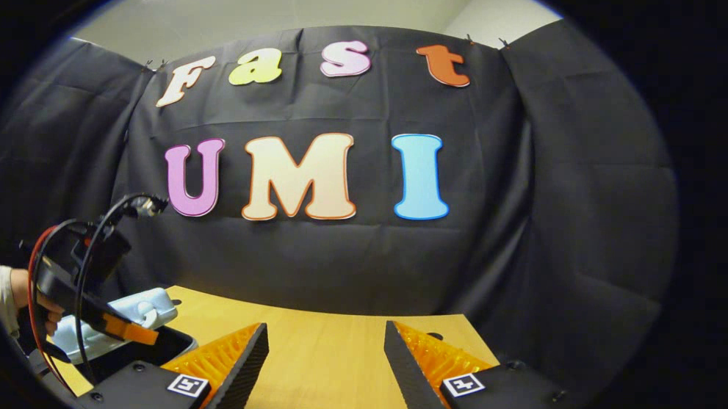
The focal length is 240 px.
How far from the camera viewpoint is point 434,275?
29.12 inches

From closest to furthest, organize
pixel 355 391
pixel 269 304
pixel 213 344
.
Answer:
pixel 213 344
pixel 355 391
pixel 269 304

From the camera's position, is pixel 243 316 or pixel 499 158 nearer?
pixel 243 316

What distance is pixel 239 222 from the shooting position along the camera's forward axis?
74.5 centimetres

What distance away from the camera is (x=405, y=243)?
745 mm

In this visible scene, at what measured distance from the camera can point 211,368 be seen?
64 millimetres

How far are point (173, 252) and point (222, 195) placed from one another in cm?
40.1

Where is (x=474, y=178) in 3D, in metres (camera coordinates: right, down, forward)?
(0.384, -0.111, 0.751)

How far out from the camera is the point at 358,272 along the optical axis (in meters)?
0.743

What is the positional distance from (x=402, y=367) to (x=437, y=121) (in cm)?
84.8

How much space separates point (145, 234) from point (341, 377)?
3.634 feet

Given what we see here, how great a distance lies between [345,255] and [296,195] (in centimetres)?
27.6

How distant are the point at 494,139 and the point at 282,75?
87.1cm

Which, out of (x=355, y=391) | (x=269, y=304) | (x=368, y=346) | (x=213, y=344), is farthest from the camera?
(x=269, y=304)

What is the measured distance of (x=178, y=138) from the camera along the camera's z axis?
29.57 inches

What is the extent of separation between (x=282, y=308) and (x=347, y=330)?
10.72 inches

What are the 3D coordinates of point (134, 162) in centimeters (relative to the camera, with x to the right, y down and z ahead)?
(-112.8, -29.5, 73.9)

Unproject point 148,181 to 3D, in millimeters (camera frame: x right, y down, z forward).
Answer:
(-975, -159, 740)

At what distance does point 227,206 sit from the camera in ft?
2.448

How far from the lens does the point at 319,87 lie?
0.801 meters

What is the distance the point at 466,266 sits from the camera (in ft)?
2.454

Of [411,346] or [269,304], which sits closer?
[411,346]
